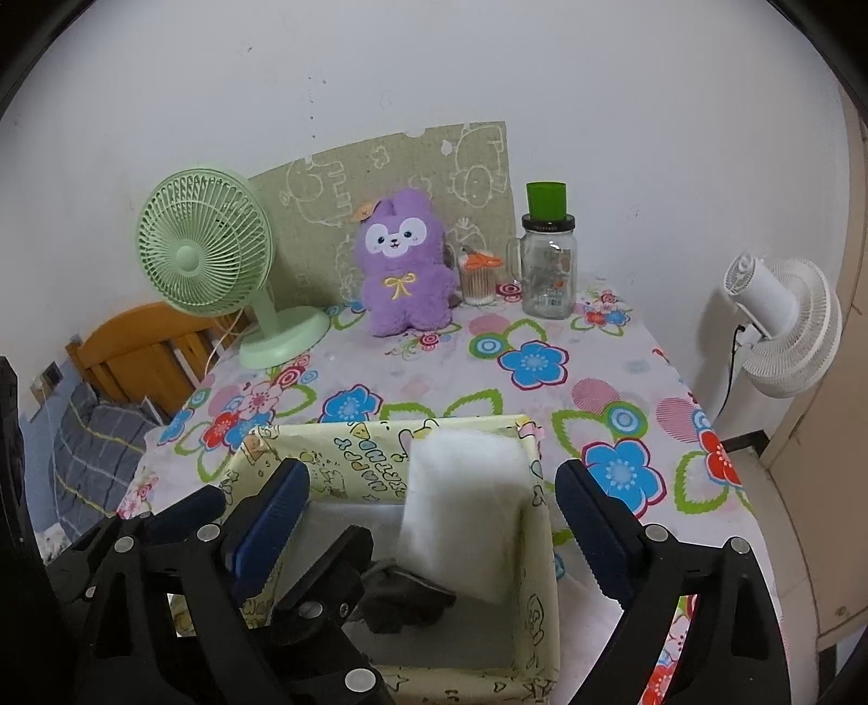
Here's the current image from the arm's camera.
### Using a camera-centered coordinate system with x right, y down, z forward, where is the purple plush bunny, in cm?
[-3.2, -12.0, 45.3]

